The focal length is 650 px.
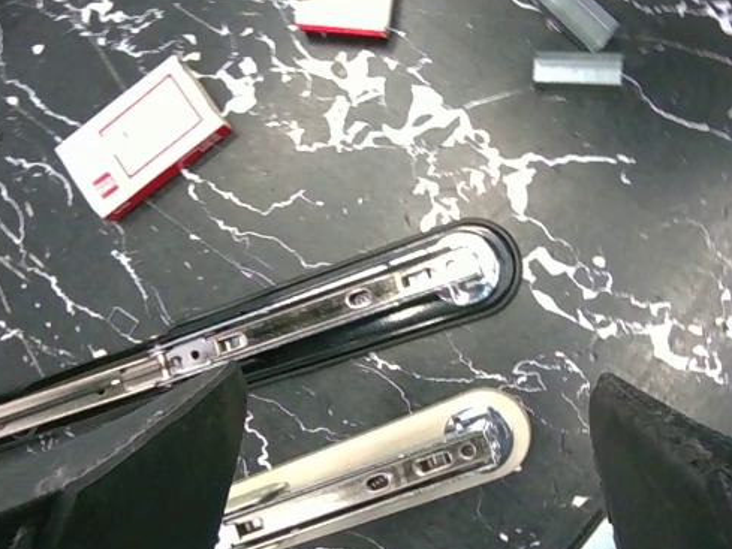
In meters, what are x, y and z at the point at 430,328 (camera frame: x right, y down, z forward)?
(0.027, 0.023, 0.269)

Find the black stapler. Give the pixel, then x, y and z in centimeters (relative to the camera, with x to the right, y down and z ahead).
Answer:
[294, 319], at (-2.7, 1.8, 25.4)

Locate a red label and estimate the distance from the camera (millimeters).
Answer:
(105, 184), 294 millimeters

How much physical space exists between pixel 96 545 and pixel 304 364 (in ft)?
0.633

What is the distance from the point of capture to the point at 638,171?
256 mm

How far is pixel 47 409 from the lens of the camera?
277mm

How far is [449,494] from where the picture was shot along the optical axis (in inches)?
10.47

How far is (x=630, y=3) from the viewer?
0.261 metres

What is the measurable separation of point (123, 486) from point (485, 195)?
0.206 metres

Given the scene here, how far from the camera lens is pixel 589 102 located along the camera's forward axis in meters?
0.262

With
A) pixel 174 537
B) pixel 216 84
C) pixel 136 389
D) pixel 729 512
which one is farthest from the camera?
pixel 216 84

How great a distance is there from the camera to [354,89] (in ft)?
0.931

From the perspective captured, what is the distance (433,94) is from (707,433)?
208mm

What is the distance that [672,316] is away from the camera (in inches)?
9.85

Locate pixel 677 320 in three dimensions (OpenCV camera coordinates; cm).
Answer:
(12.5, 1.9, 25.0)

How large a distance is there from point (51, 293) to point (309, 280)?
124 millimetres

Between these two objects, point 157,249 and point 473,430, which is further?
point 157,249

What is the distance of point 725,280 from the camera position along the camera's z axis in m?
0.247

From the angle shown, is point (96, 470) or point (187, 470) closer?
point (96, 470)
